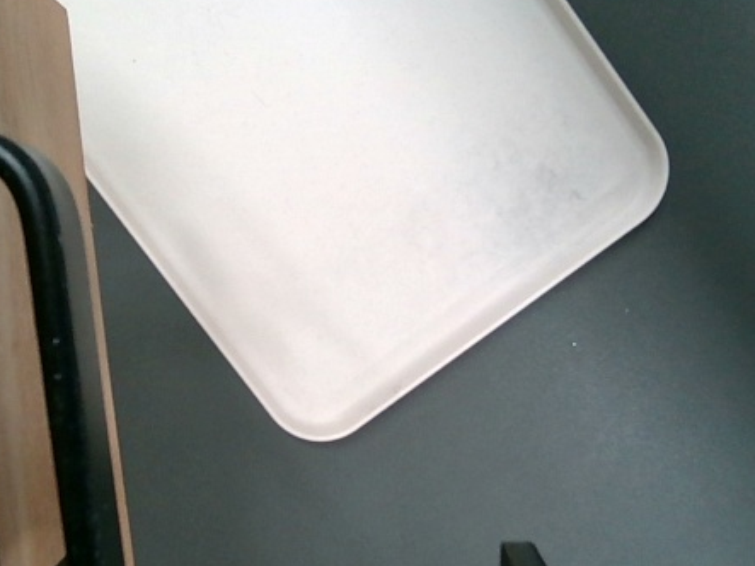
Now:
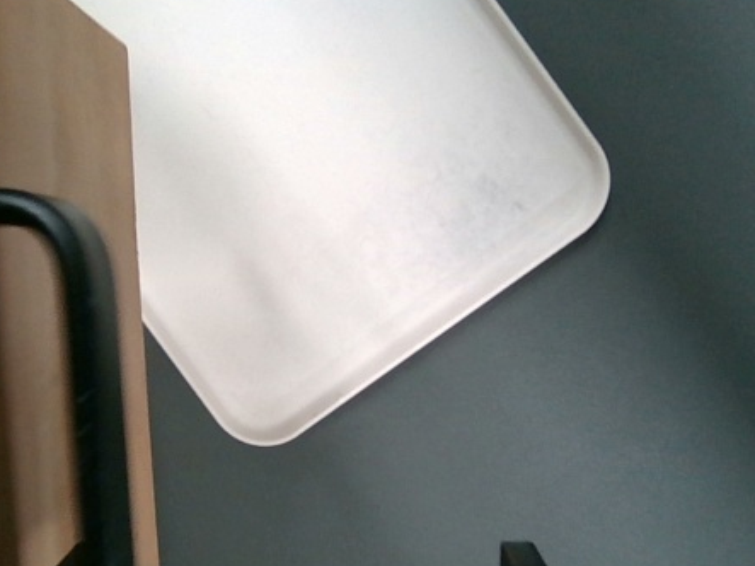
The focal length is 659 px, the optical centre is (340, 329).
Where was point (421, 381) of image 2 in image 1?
[479, 371]
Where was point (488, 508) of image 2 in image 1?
[545, 497]
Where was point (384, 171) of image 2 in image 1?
[442, 159]
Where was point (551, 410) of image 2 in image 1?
[607, 397]
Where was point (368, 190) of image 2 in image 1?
[427, 178]
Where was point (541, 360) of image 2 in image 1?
[597, 348]
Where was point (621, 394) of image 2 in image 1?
[675, 380]
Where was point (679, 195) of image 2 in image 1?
[731, 183]
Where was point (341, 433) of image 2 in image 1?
[398, 426]
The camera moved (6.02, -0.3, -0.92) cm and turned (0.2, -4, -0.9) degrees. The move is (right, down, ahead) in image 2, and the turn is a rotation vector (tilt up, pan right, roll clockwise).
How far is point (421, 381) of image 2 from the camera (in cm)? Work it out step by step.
Same point in image 1: (479, 371)
Lens distortion: small
Corrected for the turn = (479, 371) rotated by (-0.2, 4, 0.9) degrees = (527, 377)
Parallax in x = 527 − 421 = 106 px
Pixels from centre = 527 − 340 = 187 px
Depth = (focal length × move right − pixels from centre × move ahead) ÷ parallax = (659 × 6.02 − 187 × (-0.92)) ÷ 106 = (3967.18 − (-172.04)) ÷ 106 = 4139.22 ÷ 106 = 39.0 cm
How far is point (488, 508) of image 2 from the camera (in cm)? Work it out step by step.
Same point in image 1: (545, 497)
Lens distortion: small
Corrected for the turn = (545, 497) rotated by (-0.2, 4, 0.9) degrees = (594, 507)
Parallax in x = 594 − 488 = 106 px
Pixels from centre = 594 − 340 = 254 px
Depth = (focal length × move right − pixels from centre × move ahead) ÷ parallax = (659 × 6.02 − 254 × (-0.92)) ÷ 106 = (3967.18 − (-233.68)) ÷ 106 = 4200.86 ÷ 106 = 39.6 cm
